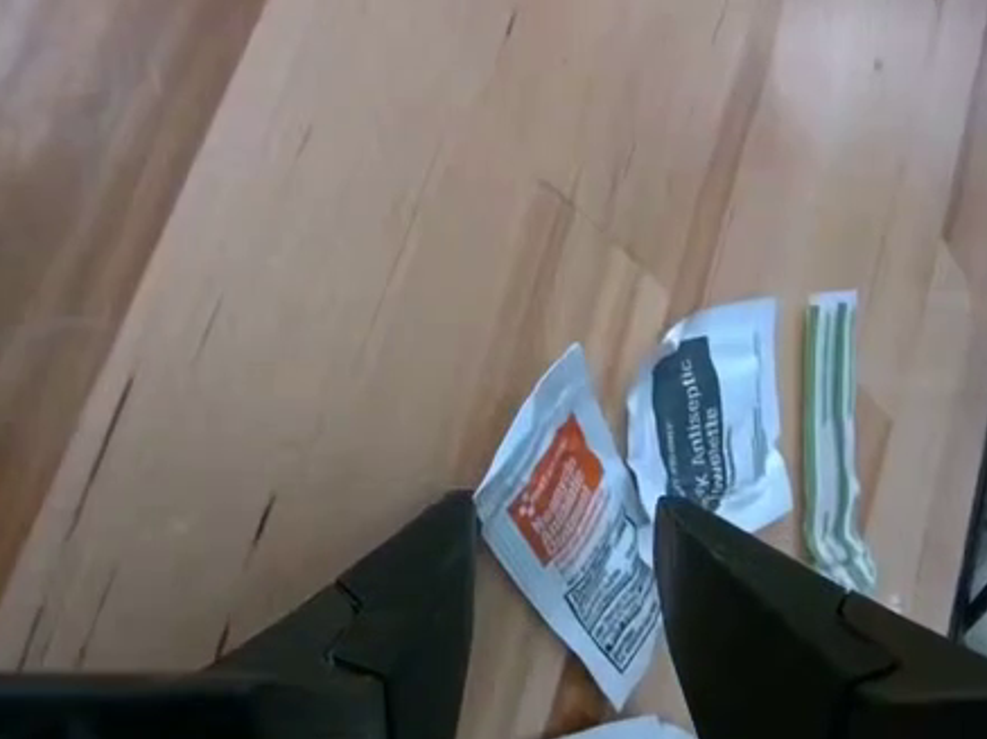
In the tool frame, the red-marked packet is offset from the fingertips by 0.2 cm to the right, 0.9 cm down and 1.5 cm forward.
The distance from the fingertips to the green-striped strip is 11.4 cm.
